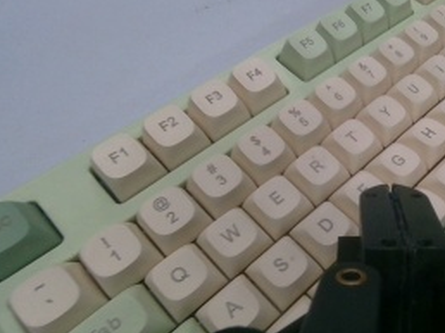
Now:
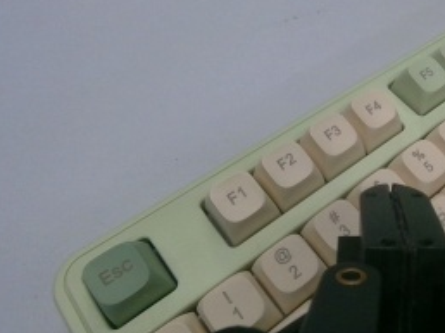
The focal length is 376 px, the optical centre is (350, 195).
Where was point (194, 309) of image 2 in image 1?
[77, 259]
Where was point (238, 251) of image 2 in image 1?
[125, 206]
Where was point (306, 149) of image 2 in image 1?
[188, 113]
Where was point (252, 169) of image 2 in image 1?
[140, 137]
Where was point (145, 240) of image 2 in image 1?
[33, 202]
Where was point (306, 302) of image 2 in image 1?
[185, 245]
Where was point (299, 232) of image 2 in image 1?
[183, 186]
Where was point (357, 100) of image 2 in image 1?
[239, 69]
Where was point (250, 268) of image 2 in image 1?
[135, 219]
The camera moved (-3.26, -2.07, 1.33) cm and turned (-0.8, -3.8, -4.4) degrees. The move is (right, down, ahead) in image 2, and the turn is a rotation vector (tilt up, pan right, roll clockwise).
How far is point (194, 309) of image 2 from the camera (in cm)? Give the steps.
Same point in image 1: (77, 259)
Lens distortion: small
With the camera's turn undone = (77, 259) rotated by (0.8, 3.8, 4.4) degrees = (110, 232)
Shift in x = 110 - 194 = -84 px
Pixels from centre = 110 - 350 = -240 px
Depth = (focal length * move right - pixels from centre * move ahead) / shift = (376 * (-3.26) - (-240) * 1.33) / (-84) = (-1225.76 - (-319.2)) / (-84) = -906.56 / (-84) = 10.8 cm
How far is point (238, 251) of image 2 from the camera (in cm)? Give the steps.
Same point in image 1: (125, 206)
Lens distortion: small
With the camera's turn undone = (125, 206) rotated by (0.8, 3.8, 4.4) degrees = (158, 185)
Shift in x = 158 - 238 = -80 px
Pixels from centre = 158 - 350 = -192 px
Depth = (focal length * move right - pixels from centre * move ahead) / shift = (376 * (-3.26) - (-192) * 1.33) / (-80) = (-1225.76 - (-255.36)) / (-80) = -970.4 / (-80) = 12.1 cm
